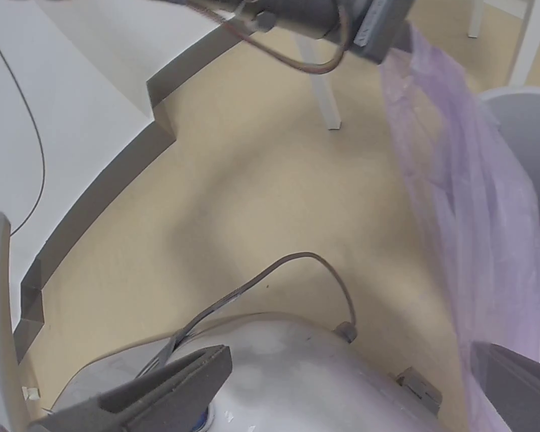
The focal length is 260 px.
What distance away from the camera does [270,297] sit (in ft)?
1.492

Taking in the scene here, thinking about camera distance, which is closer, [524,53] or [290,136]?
[524,53]

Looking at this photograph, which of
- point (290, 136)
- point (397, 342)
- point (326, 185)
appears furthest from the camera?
point (290, 136)

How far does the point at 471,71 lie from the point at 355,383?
67.7cm

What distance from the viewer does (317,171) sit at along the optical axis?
50.8cm

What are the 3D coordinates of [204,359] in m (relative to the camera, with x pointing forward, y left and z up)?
(0.085, 0.024, -0.048)

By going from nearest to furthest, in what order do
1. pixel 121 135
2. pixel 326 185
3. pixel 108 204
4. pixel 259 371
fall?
pixel 259 371 → pixel 326 185 → pixel 121 135 → pixel 108 204

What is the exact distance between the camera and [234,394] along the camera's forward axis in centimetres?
15.7

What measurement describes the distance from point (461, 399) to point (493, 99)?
0.399 meters

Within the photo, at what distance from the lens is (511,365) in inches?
2.00

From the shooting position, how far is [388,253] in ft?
1.268

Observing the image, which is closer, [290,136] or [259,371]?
[259,371]

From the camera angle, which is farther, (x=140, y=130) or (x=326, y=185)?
(x=140, y=130)

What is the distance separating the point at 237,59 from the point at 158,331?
823 mm

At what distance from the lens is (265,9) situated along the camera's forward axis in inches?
4.83

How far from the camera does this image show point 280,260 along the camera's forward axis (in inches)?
18.25

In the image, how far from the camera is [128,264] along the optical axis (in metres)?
0.665

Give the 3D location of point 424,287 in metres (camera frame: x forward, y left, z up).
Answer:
(0.342, -0.230, -0.112)

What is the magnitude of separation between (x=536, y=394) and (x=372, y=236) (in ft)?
1.277

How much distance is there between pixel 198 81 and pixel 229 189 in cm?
51.5

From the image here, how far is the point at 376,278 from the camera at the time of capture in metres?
0.381

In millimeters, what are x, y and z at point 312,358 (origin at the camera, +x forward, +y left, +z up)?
(165, -25, -97)

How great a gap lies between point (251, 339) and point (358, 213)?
1.032ft
